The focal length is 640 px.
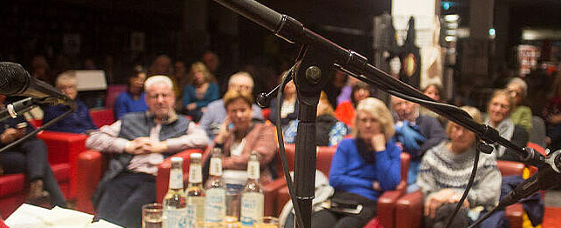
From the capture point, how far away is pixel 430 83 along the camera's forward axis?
5.58 meters

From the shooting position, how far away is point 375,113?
11.9 ft

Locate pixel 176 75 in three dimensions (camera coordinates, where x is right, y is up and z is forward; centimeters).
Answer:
(-128, 49, 816)

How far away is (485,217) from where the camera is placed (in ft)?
4.02

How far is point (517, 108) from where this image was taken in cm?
550

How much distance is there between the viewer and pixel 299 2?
1675 cm

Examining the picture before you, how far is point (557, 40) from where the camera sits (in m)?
16.0

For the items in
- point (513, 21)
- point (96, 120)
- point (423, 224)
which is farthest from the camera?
point (513, 21)

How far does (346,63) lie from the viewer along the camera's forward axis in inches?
42.2

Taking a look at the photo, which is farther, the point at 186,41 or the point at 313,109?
the point at 186,41

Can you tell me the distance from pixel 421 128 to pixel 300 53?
154 inches

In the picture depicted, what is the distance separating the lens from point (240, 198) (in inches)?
127

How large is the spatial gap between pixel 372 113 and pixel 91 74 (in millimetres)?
3787

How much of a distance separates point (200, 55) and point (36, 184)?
315 inches

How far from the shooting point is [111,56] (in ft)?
46.3

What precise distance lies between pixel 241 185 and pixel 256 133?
44cm

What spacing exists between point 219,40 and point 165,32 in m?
1.55

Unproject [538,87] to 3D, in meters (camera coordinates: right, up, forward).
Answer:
(3.70, 0.38, 8.75)

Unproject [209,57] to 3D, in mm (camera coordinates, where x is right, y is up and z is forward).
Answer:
(-926, 750, 8654)

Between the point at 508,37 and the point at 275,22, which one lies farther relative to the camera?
the point at 508,37

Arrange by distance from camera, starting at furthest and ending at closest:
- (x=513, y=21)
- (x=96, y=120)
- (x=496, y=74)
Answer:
(x=513, y=21)
(x=496, y=74)
(x=96, y=120)

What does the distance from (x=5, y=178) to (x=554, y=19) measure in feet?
48.1

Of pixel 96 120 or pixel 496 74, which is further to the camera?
pixel 496 74
